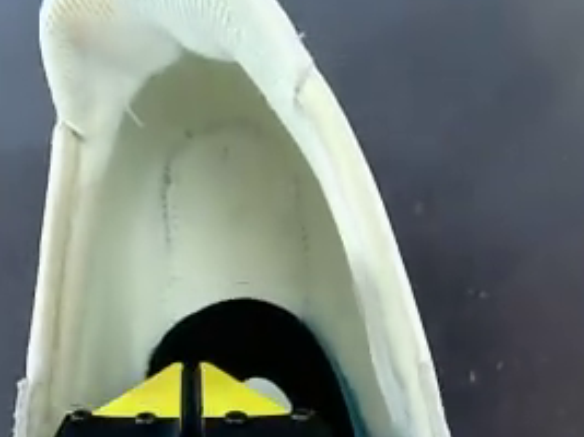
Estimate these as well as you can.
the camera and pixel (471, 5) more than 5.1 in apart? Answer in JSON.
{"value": true}
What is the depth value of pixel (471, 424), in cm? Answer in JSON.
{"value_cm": 16}
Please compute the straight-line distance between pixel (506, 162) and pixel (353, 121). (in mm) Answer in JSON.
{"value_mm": 71}
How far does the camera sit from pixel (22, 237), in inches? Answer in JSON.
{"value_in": 7}
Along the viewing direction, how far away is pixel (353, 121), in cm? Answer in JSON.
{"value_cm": 19}
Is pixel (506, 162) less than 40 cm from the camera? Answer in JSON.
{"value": true}
